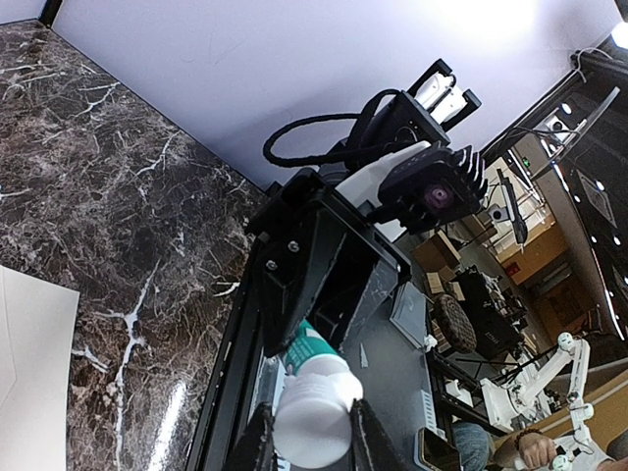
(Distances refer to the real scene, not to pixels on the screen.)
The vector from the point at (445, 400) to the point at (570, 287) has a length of 197.7 inches.
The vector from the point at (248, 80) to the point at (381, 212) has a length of 22.0 inches.
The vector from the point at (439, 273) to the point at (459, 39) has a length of 131.7 inches.
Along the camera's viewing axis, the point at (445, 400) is 25.4 inches out.
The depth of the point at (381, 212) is 7.5 inches.
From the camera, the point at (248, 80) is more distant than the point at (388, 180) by 18.3 inches.
